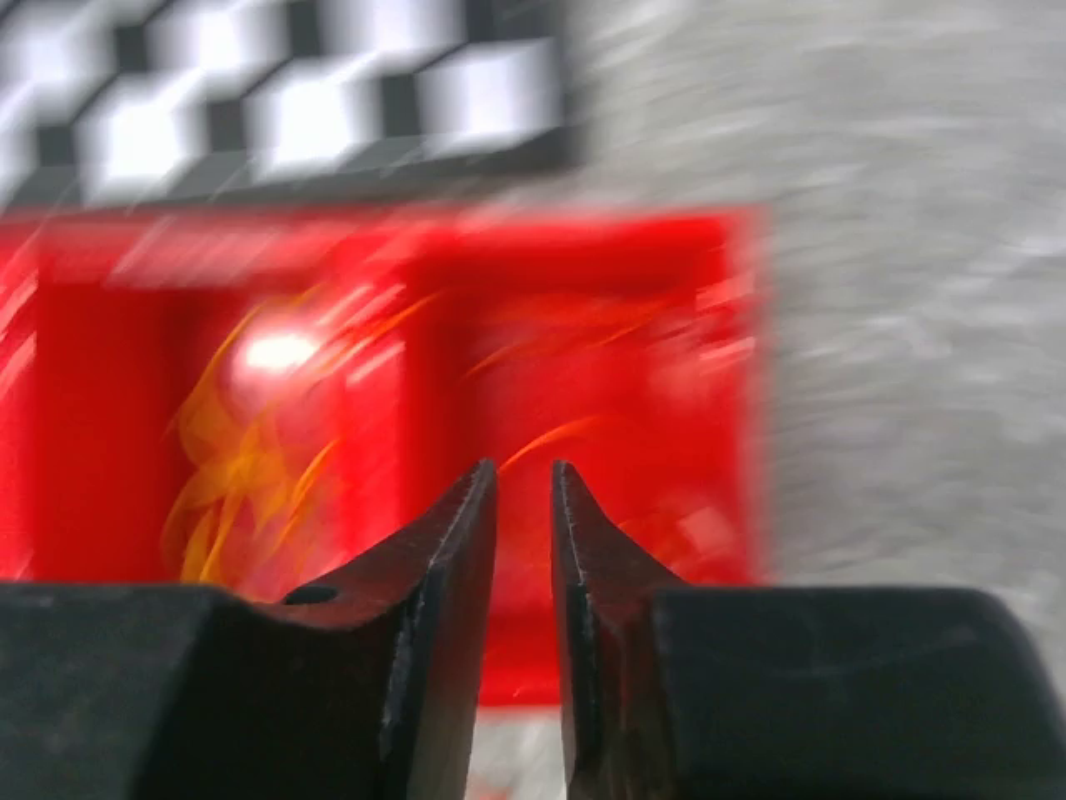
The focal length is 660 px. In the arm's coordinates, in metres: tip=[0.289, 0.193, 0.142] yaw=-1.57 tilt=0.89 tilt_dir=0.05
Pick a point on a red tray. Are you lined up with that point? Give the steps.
Red tray: pixel (239, 395)
Spot straight below the gripper: (553, 443)
Gap right in the image ≈ -0.134 m
Gap up in the image ≈ 0.020 m
Image right, in the arm's axes = (cos(yaw), sin(yaw)) = (cos(-1.57), sin(-1.57)) = (0.001, -1.000)
Image up, in the arm's axes = (-sin(yaw), cos(yaw)) = (1.000, 0.001)
Move = gap right · image right + gap up · image up = -0.134 · (0.001, -1.000) + 0.020 · (1.000, 0.001) = (0.020, 0.134) m
Target = tip + move = (0.289, 0.193) + (0.020, 0.134) = (0.309, 0.327) m
Distance to move = √(0.020² + 0.134²) = 0.135 m
Lined up (within 0.02 m)? 0.135 ≥ 0.02, so no
